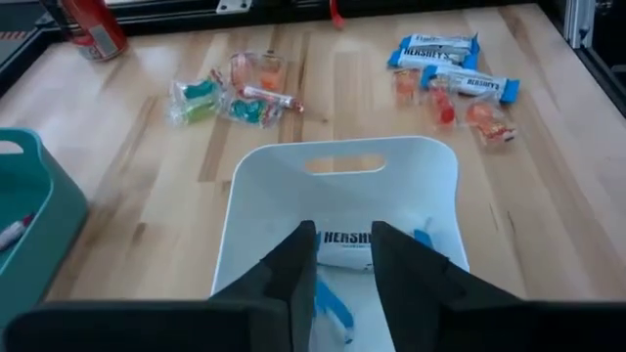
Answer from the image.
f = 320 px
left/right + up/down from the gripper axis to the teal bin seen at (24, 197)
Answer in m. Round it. Left 0.29 m; down 0.07 m
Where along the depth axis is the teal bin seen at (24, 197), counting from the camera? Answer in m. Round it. 0.30 m
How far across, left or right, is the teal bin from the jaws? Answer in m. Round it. Left 0.29 m
